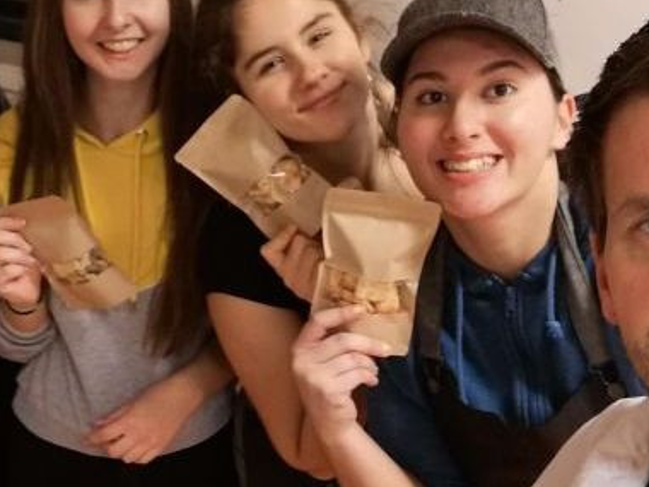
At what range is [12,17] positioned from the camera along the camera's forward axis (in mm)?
2240

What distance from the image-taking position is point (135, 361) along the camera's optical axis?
1.46 m

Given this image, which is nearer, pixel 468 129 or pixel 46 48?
pixel 468 129

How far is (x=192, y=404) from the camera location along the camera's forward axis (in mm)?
1466

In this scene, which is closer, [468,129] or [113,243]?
[468,129]

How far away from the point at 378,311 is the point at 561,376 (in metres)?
0.21

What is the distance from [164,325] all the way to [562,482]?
60cm

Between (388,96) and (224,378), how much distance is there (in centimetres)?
45

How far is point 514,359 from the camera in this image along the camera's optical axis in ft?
4.07

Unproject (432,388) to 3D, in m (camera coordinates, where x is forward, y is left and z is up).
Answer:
(1.30, -0.13, -0.17)

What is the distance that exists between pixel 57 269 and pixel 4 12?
112cm

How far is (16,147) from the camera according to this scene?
1.39m

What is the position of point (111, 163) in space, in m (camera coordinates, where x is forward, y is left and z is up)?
(1.41, 0.28, 0.11)

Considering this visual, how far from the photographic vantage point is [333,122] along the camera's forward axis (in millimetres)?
1361

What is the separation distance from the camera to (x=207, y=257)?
4.50ft

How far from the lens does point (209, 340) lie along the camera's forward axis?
59.4 inches

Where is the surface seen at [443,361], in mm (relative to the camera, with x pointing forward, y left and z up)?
(1271, -136, -137)

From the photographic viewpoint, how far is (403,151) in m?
1.20

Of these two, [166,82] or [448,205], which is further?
[166,82]

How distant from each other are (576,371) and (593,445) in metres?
0.20

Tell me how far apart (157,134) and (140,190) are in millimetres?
78
